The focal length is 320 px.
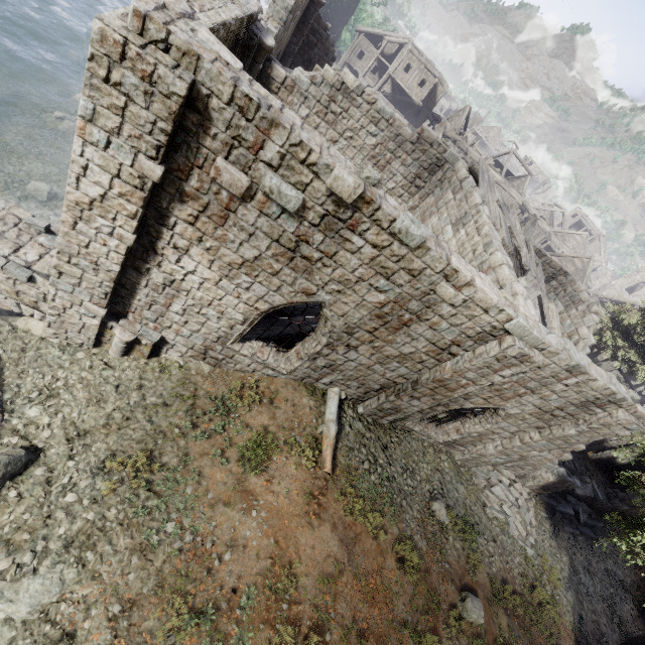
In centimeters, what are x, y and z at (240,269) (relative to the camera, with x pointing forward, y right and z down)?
(741, -189, -122)

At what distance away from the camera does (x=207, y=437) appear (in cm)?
873

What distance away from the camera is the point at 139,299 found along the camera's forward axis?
850cm

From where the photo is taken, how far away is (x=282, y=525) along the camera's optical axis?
25.3ft

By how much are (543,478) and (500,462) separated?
10.6 feet

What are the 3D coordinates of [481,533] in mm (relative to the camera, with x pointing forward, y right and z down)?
(11805, 5810, 7728)

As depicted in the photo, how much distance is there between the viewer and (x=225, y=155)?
5648 mm

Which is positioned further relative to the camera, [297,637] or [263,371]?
[263,371]

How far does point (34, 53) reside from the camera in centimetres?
1922

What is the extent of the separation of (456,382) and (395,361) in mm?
1857

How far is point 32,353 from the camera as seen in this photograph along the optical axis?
9203mm

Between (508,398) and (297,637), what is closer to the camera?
(297,637)

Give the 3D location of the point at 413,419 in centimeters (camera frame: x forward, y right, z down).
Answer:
(1213, 343, 366)

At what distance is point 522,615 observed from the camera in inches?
412

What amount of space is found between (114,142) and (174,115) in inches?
49.3

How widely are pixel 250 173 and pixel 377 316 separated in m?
4.43

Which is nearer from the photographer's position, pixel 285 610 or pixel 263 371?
pixel 285 610

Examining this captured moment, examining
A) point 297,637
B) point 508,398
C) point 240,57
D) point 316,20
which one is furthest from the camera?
point 316,20

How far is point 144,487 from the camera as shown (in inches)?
306

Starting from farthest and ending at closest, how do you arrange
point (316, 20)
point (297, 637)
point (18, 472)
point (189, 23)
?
1. point (316, 20)
2. point (18, 472)
3. point (297, 637)
4. point (189, 23)

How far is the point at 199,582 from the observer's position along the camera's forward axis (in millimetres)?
6871

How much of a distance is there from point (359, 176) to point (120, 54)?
3.97 metres

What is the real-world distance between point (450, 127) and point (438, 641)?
173ft
